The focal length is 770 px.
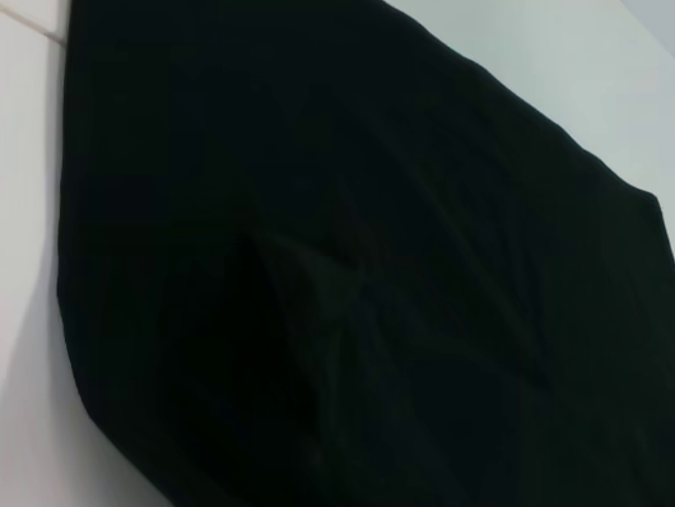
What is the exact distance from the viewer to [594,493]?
1.264 feet

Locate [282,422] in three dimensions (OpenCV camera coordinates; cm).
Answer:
(-1.9, 5.6, 26.0)

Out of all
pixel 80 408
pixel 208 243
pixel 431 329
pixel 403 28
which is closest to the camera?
pixel 80 408

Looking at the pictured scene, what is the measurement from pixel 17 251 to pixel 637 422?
36.8 cm

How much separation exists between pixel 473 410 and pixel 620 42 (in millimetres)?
671

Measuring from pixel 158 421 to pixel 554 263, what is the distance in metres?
0.32

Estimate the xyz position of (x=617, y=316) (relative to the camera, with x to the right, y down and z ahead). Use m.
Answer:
(0.181, 0.041, 0.512)

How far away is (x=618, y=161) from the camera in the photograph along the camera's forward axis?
679mm

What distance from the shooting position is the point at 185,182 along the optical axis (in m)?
0.28

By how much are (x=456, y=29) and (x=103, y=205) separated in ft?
1.20

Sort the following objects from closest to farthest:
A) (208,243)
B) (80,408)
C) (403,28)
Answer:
(80,408) < (208,243) < (403,28)

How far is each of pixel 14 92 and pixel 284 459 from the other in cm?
14.7

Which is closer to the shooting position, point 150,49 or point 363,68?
point 150,49

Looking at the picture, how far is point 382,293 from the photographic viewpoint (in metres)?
0.34

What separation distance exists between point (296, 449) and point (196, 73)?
0.16 metres

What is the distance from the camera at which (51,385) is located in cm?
21.4

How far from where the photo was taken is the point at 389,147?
40.0 cm

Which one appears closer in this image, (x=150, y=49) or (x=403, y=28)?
(x=150, y=49)

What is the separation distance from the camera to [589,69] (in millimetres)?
745

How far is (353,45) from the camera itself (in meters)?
0.43

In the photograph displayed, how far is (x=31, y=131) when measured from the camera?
0.812 feet

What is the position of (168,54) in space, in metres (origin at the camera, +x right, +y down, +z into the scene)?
(-0.067, -0.080, 0.309)

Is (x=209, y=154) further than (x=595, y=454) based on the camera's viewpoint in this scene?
No
